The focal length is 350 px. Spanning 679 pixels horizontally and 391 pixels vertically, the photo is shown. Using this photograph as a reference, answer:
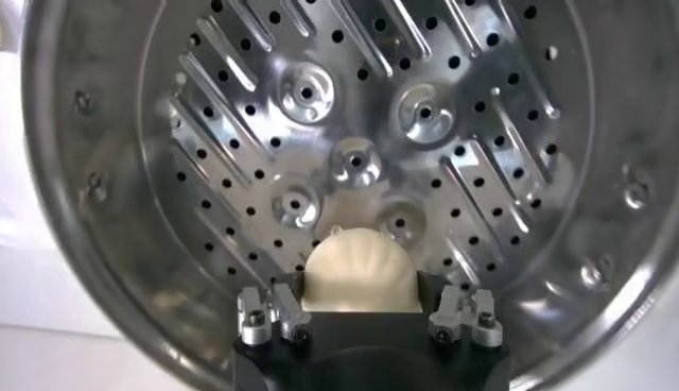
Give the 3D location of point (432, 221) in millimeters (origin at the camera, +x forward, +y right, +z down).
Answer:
(230, 59, 16)

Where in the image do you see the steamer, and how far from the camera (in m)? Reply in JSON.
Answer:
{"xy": [319, 128], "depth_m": 0.213}

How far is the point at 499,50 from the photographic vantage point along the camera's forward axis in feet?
0.63

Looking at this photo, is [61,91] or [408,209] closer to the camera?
[61,91]

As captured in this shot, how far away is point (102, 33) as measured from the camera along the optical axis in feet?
0.56

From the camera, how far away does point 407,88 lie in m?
0.20

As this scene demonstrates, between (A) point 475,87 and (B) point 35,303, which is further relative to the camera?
(B) point 35,303

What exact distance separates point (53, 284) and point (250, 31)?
46.6 centimetres

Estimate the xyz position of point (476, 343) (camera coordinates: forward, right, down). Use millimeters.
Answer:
(146, 56, 62)

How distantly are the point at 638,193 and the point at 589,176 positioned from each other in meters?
0.03

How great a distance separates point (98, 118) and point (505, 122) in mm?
232

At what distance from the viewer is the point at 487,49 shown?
0.19m

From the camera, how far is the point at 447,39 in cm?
19.1

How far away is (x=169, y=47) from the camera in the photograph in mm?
202

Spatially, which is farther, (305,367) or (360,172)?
(360,172)

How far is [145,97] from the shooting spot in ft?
0.69

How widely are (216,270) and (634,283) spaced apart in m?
0.25

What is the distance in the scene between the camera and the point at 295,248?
9.61 inches
